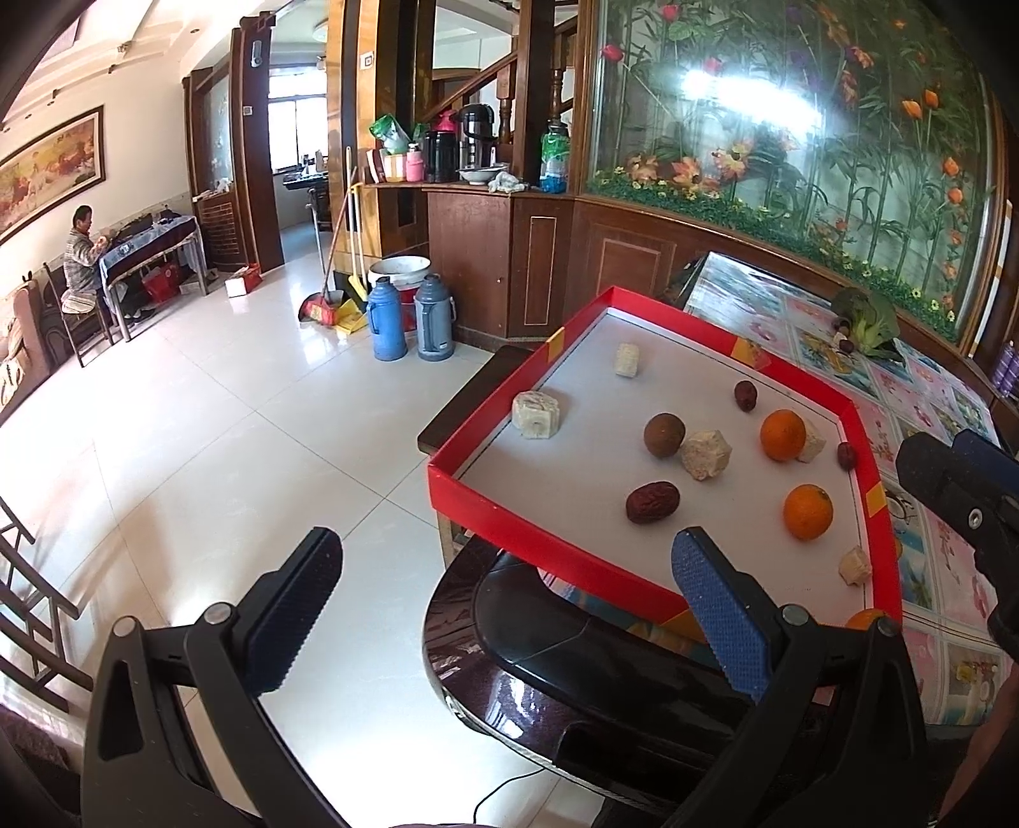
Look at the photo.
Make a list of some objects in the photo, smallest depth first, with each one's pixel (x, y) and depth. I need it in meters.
- orange fruit: [808, 512]; 0.160 m
- brown round nut: [651, 502]; 0.170 m
- brown round nut: [663, 435]; 0.200 m
- orange fruit: [783, 434]; 0.204 m
- brown round nut: [745, 392]; 0.253 m
- blue thermos: [384, 311]; 1.520 m
- blue thermos: [435, 307]; 1.535 m

